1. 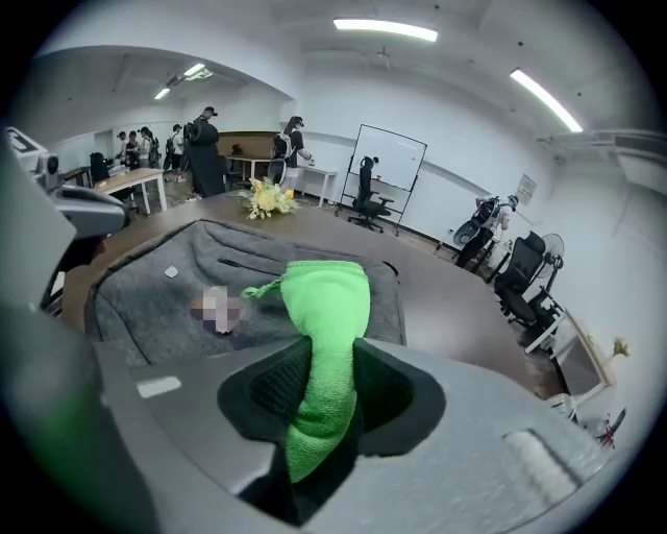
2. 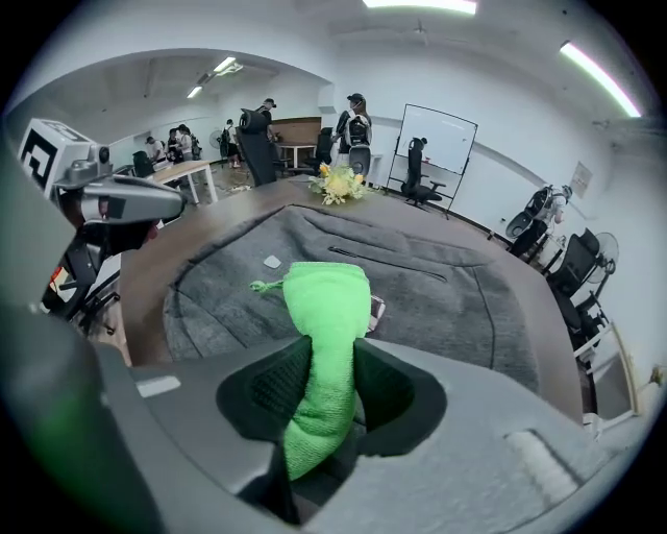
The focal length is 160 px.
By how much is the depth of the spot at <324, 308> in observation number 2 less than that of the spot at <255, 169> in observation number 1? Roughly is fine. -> 3.1 metres
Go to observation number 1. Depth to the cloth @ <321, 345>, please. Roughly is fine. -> 0.1 metres
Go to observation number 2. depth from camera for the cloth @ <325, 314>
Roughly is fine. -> 0.1 metres
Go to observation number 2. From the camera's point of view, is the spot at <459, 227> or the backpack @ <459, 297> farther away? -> the spot at <459, 227>
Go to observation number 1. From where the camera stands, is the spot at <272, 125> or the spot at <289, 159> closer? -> the spot at <289, 159>
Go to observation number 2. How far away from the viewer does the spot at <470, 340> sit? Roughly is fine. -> 0.1 metres
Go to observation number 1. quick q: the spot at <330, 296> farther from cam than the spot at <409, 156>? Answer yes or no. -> no
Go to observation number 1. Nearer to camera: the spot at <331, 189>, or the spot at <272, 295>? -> the spot at <272, 295>
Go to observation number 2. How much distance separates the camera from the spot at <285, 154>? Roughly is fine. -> 3.8 metres
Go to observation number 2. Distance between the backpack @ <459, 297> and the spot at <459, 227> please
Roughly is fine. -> 0.4 metres
